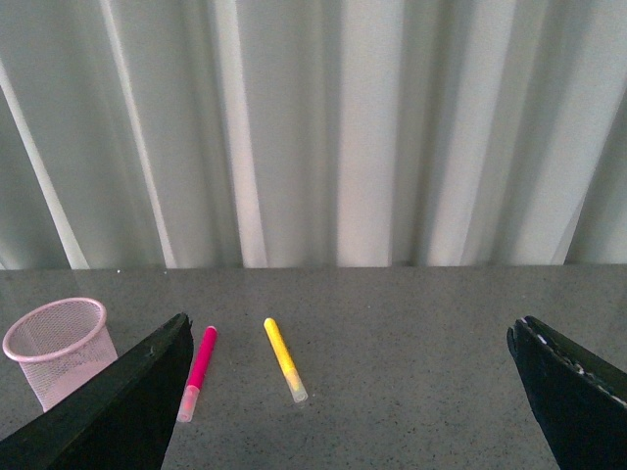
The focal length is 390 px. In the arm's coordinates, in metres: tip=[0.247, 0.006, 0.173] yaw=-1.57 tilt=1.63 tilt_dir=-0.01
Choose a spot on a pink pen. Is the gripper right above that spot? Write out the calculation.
Pink pen: pixel (197, 382)
Going straight down, the gripper lands: below the image
Error right in the image ~ -0.146 m
Error up in the image ~ 0.237 m
Image right, in the arm's axes = (cos(yaw), sin(yaw)) = (cos(-1.57), sin(-1.57)) = (0.001, -1.000)
Image up, in the arm's axes = (-sin(yaw), cos(yaw)) = (1.000, 0.001)
Move = error right * image right + error up * image up = -0.146 * (0.001, -1.000) + 0.237 * (1.000, 0.001) = (0.237, 0.146) m
Goal = tip + move = (0.247, 0.006) + (0.237, 0.146) = (0.484, 0.152) m
Length of the move = sqrt(0.237**2 + 0.146**2) = 0.278 m
Lined up (within 0.02 m)? 0.278 >= 0.02, so no
